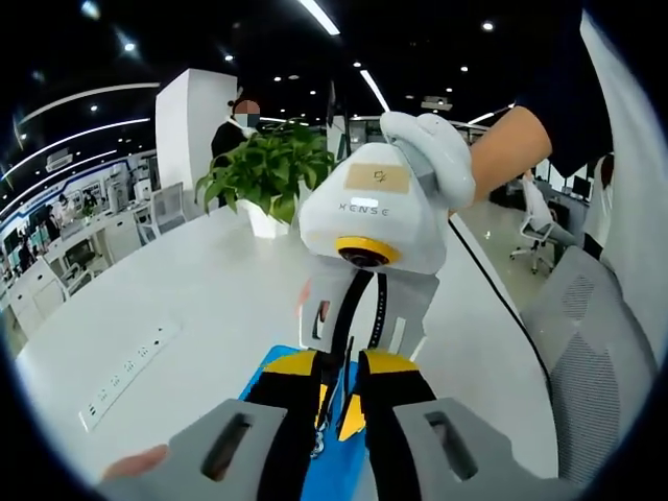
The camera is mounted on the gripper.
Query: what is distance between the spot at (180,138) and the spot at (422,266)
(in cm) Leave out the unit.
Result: 340.8
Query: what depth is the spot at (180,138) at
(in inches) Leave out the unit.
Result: 84.9
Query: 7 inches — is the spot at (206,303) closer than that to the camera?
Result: no
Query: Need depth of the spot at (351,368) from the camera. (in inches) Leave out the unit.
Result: 7.8
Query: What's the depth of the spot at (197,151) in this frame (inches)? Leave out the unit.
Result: 92.6
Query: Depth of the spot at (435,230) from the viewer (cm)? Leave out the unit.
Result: 8.5
